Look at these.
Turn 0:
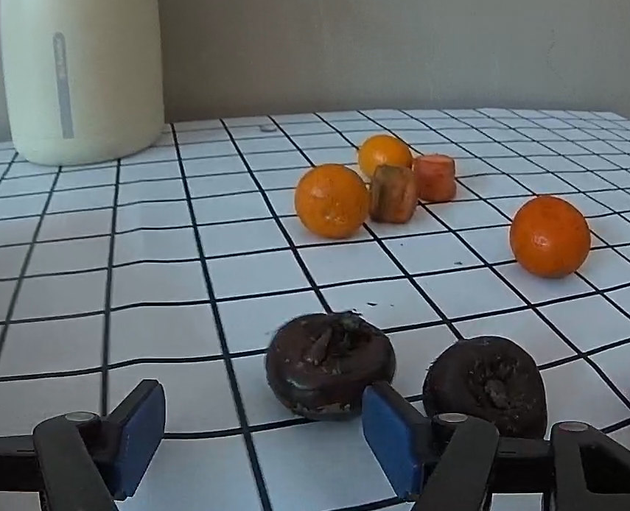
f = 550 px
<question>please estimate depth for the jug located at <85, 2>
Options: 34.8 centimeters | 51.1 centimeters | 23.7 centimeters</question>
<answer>34.8 centimeters</answer>
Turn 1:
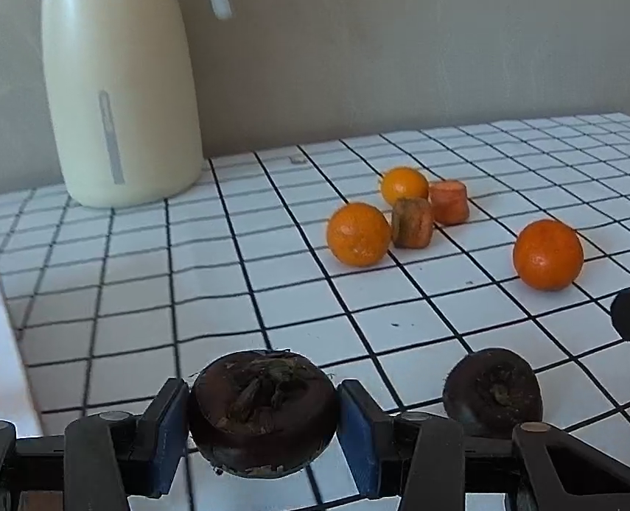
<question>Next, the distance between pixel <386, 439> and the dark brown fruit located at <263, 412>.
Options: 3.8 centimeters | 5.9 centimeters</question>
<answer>3.8 centimeters</answer>
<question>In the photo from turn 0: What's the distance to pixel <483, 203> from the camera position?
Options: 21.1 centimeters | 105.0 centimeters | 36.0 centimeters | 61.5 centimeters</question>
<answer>36.0 centimeters</answer>
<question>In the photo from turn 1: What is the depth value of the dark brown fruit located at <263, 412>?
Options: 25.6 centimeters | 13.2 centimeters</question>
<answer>13.2 centimeters</answer>
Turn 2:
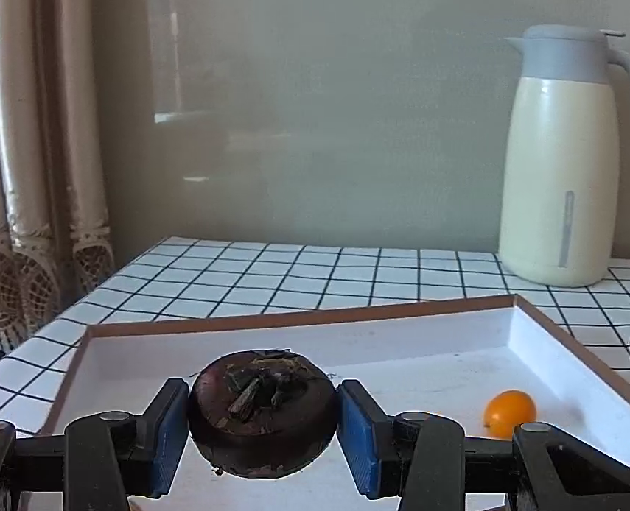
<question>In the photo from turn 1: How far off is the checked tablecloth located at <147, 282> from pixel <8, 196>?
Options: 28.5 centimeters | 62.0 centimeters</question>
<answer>28.5 centimeters</answer>
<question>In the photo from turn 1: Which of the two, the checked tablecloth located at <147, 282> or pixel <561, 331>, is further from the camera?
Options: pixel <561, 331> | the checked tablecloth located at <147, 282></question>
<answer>the checked tablecloth located at <147, 282></answer>
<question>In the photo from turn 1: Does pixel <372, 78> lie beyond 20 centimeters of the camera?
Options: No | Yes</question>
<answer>Yes</answer>
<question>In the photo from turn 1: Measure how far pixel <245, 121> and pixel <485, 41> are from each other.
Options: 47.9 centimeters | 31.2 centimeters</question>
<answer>31.2 centimeters</answer>
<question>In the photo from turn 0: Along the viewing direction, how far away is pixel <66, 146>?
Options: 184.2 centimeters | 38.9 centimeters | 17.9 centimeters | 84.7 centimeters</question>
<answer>38.9 centimeters</answer>
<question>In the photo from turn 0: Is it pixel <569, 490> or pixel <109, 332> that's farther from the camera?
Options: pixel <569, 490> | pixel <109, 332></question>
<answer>pixel <109, 332></answer>
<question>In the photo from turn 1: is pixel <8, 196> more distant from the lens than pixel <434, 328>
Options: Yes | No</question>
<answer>Yes</answer>
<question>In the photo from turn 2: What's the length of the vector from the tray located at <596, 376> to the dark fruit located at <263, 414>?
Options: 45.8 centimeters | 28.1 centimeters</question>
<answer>28.1 centimeters</answer>
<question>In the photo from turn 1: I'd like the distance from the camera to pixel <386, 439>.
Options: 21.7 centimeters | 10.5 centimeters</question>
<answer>10.5 centimeters</answer>
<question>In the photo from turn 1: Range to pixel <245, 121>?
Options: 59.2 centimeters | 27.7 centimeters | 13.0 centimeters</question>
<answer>59.2 centimeters</answer>
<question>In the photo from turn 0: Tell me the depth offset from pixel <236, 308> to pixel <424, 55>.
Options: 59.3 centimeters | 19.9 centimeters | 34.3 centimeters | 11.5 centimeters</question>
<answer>34.3 centimeters</answer>
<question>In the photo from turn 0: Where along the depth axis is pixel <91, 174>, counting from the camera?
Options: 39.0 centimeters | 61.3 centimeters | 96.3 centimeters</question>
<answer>39.0 centimeters</answer>
